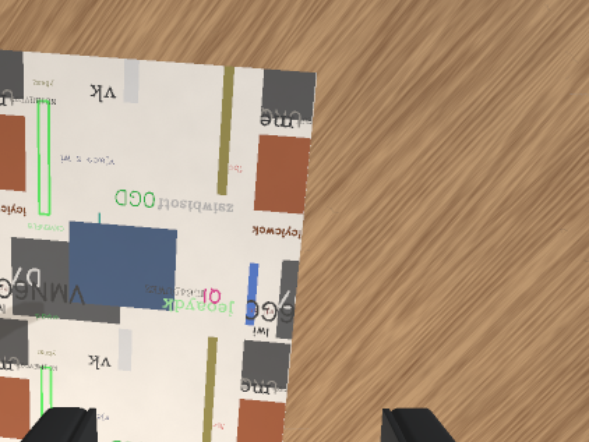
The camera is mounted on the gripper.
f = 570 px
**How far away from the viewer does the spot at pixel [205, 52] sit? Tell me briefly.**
Looks like 35.7 cm.

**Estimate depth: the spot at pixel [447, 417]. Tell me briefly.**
Looks like 40.3 cm.

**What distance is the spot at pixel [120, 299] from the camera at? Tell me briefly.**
Looks like 38.4 cm.

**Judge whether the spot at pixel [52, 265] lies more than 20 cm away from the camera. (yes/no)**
Yes.

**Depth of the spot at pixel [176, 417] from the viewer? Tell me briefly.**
Roughly 40.0 cm.

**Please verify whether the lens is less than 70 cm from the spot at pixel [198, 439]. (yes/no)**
Yes.

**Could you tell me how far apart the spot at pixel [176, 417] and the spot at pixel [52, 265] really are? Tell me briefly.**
Around 13.9 cm, point to point.

